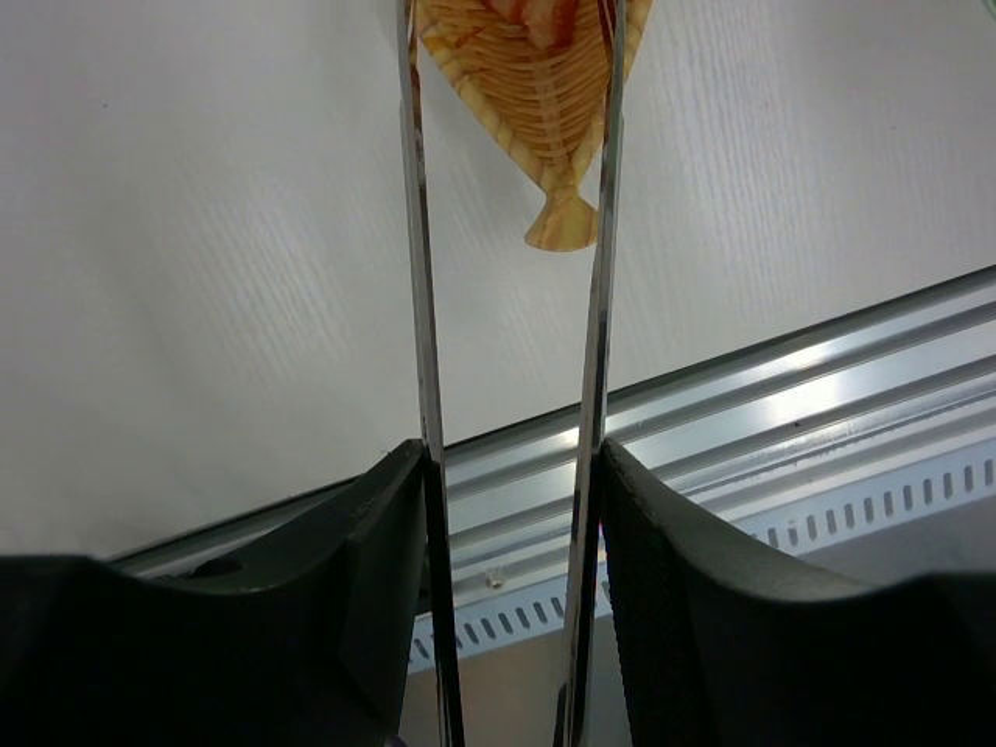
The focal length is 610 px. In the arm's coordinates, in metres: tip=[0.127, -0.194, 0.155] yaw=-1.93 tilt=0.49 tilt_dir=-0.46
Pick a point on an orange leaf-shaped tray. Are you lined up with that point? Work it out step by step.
Orange leaf-shaped tray: pixel (537, 100)
Going straight down, the gripper lands at: (496, 297)
Offset right in the picture ≈ 0.016 m
Offset up in the picture ≈ 0.084 m
Picture right, in the arm's axes = (cos(yaw), sin(yaw)) = (cos(-1.93), sin(-1.93)) = (-0.352, -0.936)
Picture up, in the arm's axes = (-sin(yaw), cos(yaw)) = (0.936, -0.352)
Move = offset right × picture right + offset up × picture up = 0.016 × (-0.352, -0.936) + 0.084 × (0.936, -0.352) = (0.073, -0.045) m
Target = tip + move = (0.127, -0.194) + (0.073, -0.045) = (0.200, -0.239) m
Length of the move = √(0.073² + (-0.045)²) = 0.086 m
Lined up (within 0.02 m)? 0.086 ≥ 0.02, so no
